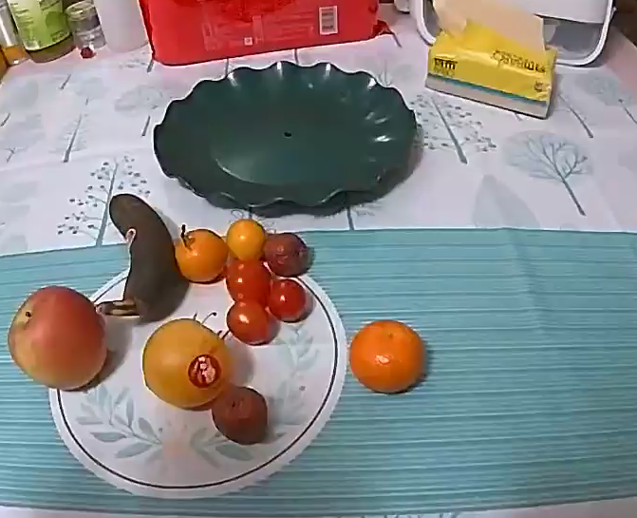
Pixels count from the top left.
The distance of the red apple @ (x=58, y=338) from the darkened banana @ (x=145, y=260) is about 9.2 cm.
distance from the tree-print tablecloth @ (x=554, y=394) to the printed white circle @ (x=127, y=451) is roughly 28.1 cm
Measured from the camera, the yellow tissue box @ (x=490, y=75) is 58.3 cm away.
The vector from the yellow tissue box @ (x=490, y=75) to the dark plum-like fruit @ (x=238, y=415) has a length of 45.2 cm.
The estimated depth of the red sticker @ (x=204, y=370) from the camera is 32.8 cm.
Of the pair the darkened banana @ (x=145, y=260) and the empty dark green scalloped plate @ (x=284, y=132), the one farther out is the empty dark green scalloped plate.
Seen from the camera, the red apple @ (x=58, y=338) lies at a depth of 33.5 cm.
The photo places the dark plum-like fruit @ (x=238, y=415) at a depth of 32.3 cm.
